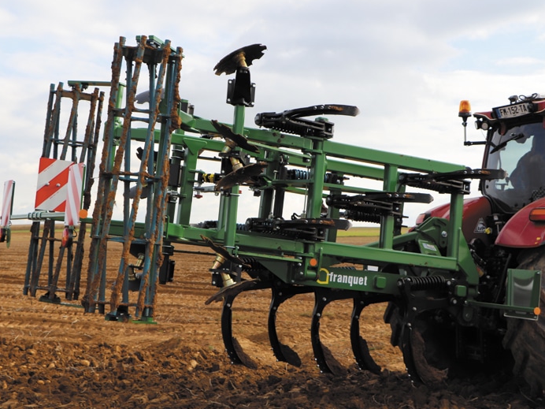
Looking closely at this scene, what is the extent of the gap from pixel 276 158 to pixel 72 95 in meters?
2.09

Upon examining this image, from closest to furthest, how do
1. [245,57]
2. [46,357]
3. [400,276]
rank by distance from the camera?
[245,57]
[400,276]
[46,357]

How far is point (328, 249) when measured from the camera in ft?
16.4

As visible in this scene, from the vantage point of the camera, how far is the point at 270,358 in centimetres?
781

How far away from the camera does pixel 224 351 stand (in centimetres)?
766

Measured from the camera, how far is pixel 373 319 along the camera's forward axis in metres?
10.8

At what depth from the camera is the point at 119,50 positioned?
4.97 m

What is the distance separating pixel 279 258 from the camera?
488cm

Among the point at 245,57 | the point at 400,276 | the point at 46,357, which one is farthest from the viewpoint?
the point at 46,357

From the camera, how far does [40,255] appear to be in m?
6.18

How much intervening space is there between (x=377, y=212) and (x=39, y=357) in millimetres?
3814

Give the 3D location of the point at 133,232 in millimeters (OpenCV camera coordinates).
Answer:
(-946, 193, 4833)

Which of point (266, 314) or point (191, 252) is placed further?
point (266, 314)

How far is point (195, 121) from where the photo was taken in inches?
214

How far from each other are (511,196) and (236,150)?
8.63ft

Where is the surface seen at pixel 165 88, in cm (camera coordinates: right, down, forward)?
(-76, -82, 506)

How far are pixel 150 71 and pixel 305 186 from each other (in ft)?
4.55

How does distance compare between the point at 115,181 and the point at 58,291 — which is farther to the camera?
the point at 58,291

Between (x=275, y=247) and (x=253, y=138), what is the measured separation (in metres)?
0.80

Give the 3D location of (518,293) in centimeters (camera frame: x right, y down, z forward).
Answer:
(176, 64, 513)

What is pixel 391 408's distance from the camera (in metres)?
5.24

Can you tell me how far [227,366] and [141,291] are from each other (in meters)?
2.33

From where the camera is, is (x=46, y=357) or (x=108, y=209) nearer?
(x=108, y=209)
